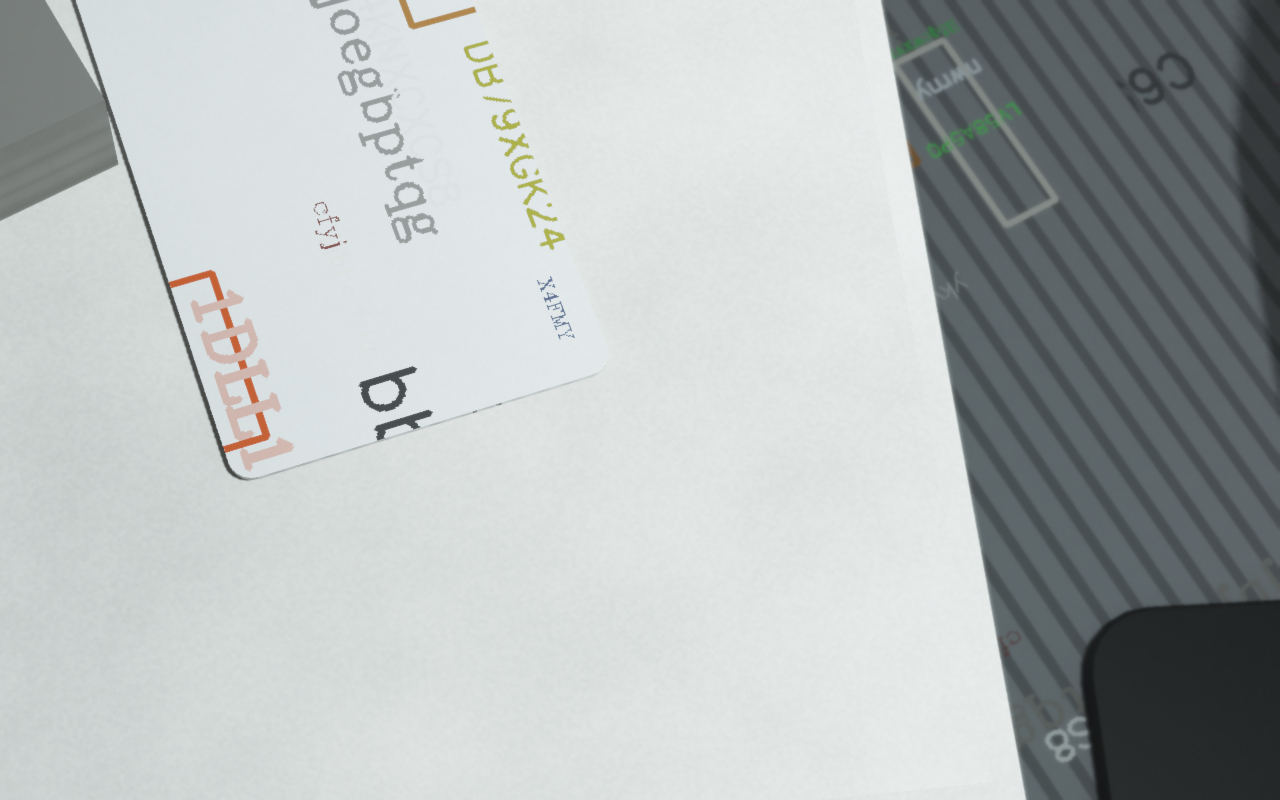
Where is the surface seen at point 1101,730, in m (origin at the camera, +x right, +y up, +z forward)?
(0.157, -0.112, 0.915)

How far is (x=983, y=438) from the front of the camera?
0.965 m

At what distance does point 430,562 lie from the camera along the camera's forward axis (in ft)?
1.174

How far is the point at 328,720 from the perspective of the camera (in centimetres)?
34.8

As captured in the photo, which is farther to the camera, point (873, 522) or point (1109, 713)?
point (1109, 713)

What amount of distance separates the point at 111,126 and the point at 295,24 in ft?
0.099

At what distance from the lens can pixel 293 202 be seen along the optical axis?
37.6 centimetres

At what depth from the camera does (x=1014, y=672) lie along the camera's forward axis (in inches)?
36.68

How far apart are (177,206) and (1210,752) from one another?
0.617 meters

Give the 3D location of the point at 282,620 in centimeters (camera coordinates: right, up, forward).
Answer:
(-4.7, -2.9, 35.3)

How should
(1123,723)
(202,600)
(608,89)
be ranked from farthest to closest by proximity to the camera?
(1123,723), (608,89), (202,600)

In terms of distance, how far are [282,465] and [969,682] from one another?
9.6 centimetres

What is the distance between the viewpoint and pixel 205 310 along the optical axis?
14.50 inches

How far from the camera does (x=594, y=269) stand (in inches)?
14.82

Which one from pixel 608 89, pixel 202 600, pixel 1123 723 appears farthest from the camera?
pixel 1123 723

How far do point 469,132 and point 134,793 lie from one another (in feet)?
0.343

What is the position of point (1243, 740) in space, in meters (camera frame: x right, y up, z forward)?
(0.206, -0.116, 0.918)

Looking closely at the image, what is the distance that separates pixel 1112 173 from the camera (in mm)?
1011

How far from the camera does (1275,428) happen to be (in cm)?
97.5

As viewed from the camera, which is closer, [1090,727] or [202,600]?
[202,600]

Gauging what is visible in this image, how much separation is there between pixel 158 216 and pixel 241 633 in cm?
6.2
